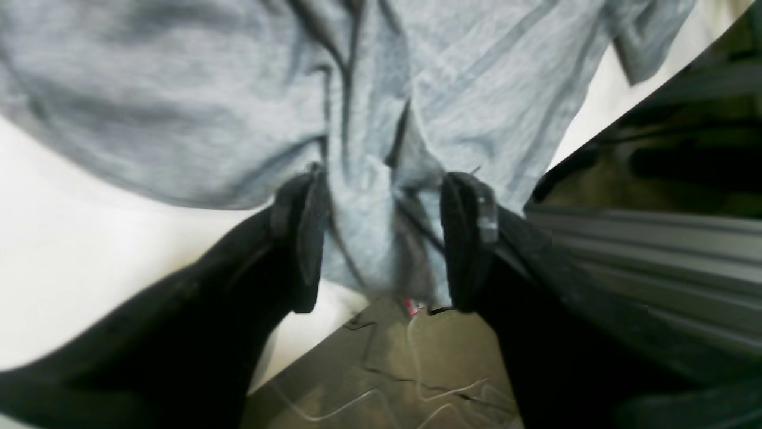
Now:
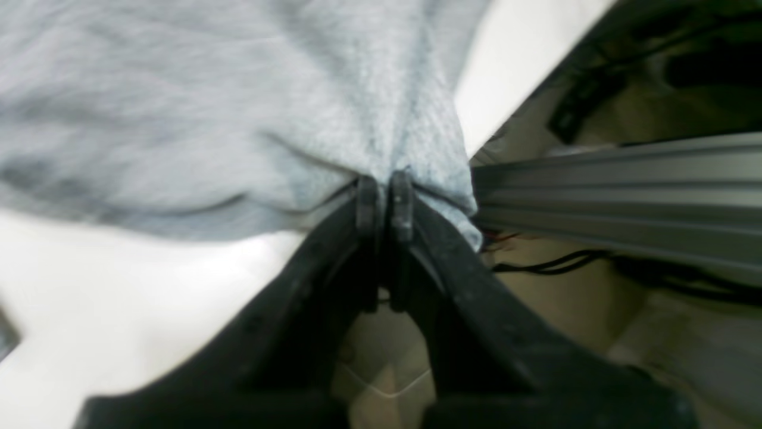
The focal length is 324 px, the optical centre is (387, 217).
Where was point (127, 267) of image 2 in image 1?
[124, 207]
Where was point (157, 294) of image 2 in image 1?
[155, 250]
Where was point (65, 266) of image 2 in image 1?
[38, 185]
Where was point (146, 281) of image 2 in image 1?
[144, 230]
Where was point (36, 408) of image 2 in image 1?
out of view
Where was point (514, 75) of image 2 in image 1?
[586, 113]
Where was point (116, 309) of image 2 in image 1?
[92, 258]
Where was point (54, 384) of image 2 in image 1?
out of view
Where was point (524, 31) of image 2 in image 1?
[603, 74]
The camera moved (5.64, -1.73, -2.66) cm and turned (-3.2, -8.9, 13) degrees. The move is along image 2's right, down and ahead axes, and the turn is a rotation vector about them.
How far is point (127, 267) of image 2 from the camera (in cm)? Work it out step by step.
In image 1: (124, 207)
Lens distortion: small
With the camera's turn undone = (124, 207) rotated by (3.2, 8.9, -13) degrees = (201, 239)
Shift in x = 201 - 127 = 74 px
Pixels from centre = 201 - 387 = -186 px
Depth = (focal length * move right - pixels from centre * move ahead) / shift = (324 * 5.64 - (-186) * (-2.66)) / 74 = (1827.36 - 494.76) / 74 = 1332.6 / 74 = 18.0 cm
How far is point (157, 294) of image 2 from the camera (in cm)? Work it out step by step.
In image 1: (155, 250)
Lens distortion: small
With the camera's turn undone = (155, 250) rotated by (3.2, 8.9, -13) degrees = (235, 271)
Shift in x = 235 - 157 = 78 px
Pixels from centre = 235 - 387 = -152 px
Depth = (focal length * move right - pixels from centre * move ahead) / shift = (324 * 5.64 - (-152) * (-2.66)) / 78 = (1827.36 - 404.32) / 78 = 1423.04 / 78 = 18.2 cm
